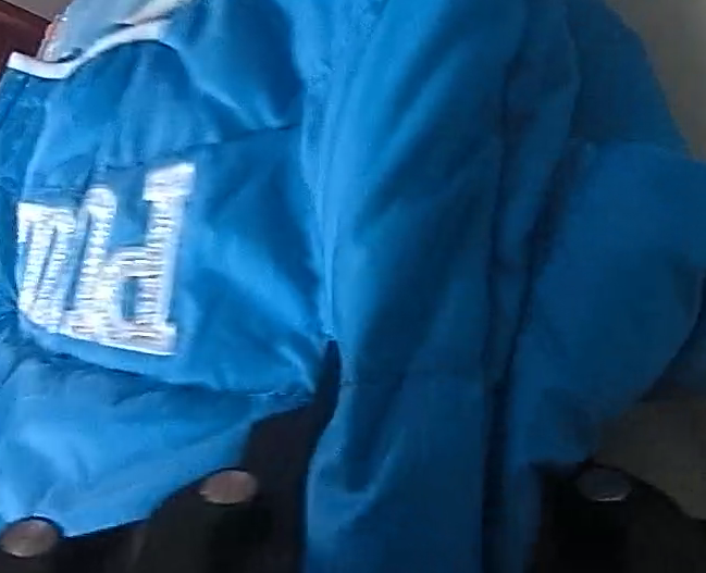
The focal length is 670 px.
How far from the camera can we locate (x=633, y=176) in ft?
0.288

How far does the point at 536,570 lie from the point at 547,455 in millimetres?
16

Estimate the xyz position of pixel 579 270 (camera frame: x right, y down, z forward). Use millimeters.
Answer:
(30, -2, 87)

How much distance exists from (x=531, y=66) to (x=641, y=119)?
0.022 m

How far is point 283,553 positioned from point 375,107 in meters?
0.060

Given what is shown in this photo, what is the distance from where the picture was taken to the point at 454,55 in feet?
0.282

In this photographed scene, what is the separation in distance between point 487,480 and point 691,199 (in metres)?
0.048

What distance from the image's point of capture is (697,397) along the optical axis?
10.2cm

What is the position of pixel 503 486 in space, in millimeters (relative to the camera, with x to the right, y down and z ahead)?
(19, 26, 83)

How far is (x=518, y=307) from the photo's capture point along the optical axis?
8.8 cm

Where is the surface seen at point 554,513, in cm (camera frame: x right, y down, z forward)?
(2.5, 3.0, 8.2)

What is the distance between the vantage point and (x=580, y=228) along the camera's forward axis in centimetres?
8.8

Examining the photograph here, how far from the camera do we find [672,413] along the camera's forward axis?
10.7 cm

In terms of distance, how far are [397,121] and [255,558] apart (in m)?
0.060

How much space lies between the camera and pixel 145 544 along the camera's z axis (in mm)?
74

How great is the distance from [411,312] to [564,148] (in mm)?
33

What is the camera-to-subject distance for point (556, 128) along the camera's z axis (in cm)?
9.2

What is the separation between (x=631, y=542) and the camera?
0.231 ft
